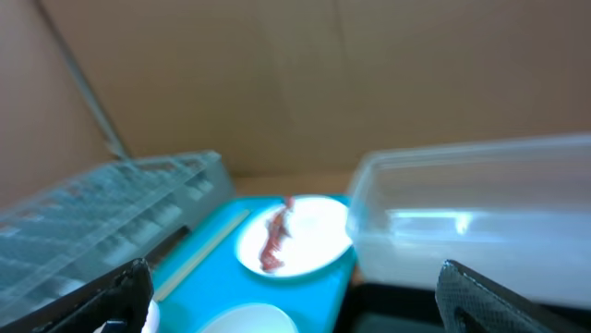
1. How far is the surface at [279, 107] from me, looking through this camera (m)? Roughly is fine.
~0.67m.
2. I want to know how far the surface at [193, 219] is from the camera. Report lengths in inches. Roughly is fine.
~23in.
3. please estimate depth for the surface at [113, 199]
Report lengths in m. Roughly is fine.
~0.79m.
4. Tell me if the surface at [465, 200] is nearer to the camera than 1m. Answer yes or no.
Yes.
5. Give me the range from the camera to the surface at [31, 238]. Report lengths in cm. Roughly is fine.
~71cm.
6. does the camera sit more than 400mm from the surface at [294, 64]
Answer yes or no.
Yes.
